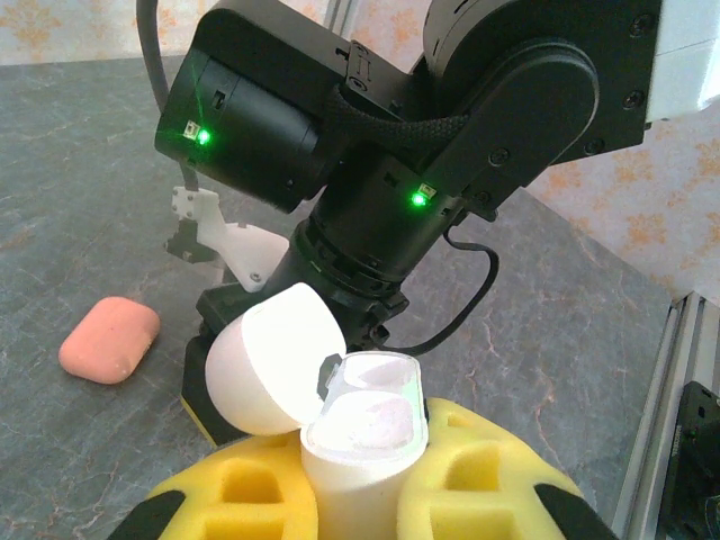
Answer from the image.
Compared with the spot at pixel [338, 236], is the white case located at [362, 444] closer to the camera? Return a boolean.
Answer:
True
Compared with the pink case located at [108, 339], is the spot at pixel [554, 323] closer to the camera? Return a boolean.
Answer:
False
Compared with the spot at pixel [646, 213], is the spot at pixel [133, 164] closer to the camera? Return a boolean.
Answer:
True
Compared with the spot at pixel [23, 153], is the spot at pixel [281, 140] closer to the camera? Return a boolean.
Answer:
True
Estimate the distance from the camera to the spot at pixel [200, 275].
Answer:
36.2 centimetres.
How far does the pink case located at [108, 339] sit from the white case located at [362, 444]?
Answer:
26.2 centimetres.
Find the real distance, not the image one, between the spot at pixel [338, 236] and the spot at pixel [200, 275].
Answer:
20.9 centimetres.
